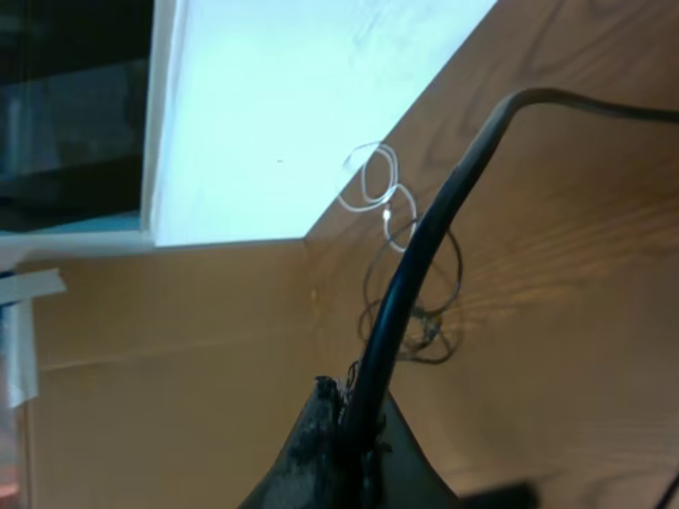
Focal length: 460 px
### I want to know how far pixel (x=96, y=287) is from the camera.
~91.9cm

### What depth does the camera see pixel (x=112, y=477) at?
~81.4cm

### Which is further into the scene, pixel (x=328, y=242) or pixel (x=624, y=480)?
pixel (x=328, y=242)

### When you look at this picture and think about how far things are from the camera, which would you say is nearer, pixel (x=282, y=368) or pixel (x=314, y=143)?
pixel (x=314, y=143)

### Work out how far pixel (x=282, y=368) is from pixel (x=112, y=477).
~37.0cm

